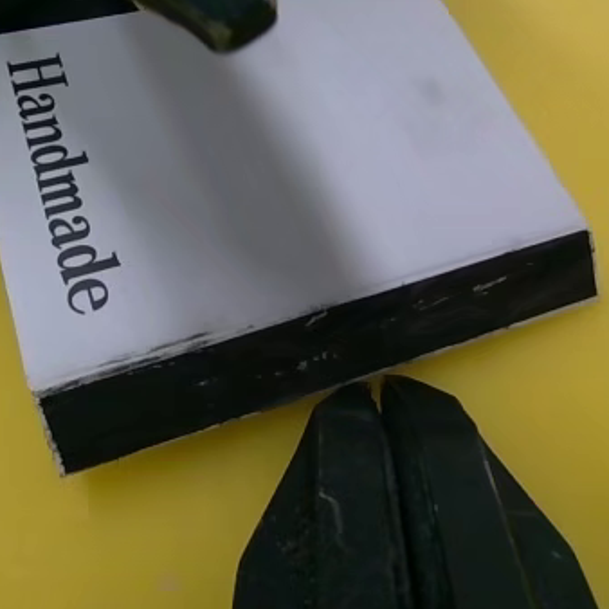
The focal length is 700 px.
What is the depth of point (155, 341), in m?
0.09
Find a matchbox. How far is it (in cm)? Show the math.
Pixel: (263, 204)
Edge pixels: (2, 263), (503, 96)
Span in the image = √((503 - 2)² + (263 - 96)²) = 528 px
Physical span ≈ 8.4 cm
Depth = focal length × physical span / span in the image = 700 × 8.4 / 528 = 11.1 cm
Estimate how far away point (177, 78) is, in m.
0.11
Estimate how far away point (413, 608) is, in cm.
6.1
